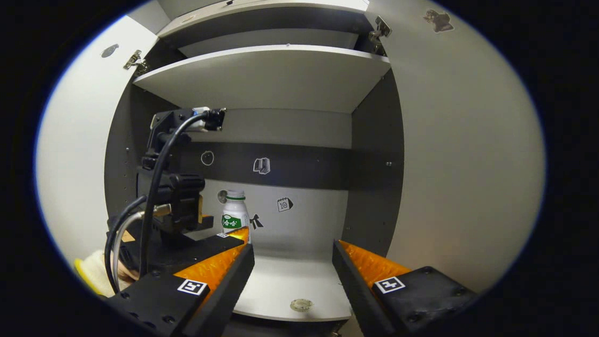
**Please determine whether pixel [399, 171] is closer to the camera than pixel [298, 183]. Answer yes or no.**
yes

**What's farther from the viewpoint: pixel [404, 69] or pixel [311, 251]?**
It's pixel [311, 251].

**What depth does the camera see pixel [308, 292] at, in cm? Round it.**
It's about 24 centimeters away.

**camera to pixel [354, 183] distance pls
In cm, please. Round it.**
Somewhere near 37 centimeters.

**What's the camera's distance to pixel [312, 107], in cm? Round it.**
Estimated at 40 centimeters.

**Tell me how far it is between pixel [399, 171] and pixel [312, 107]. In cm, please. Round it.**
Somewhere around 29 centimeters.

**Measure pixel [354, 183] to pixel [308, 292], straight line. In cm, please. Round it.**
About 28 centimeters, straight-line.

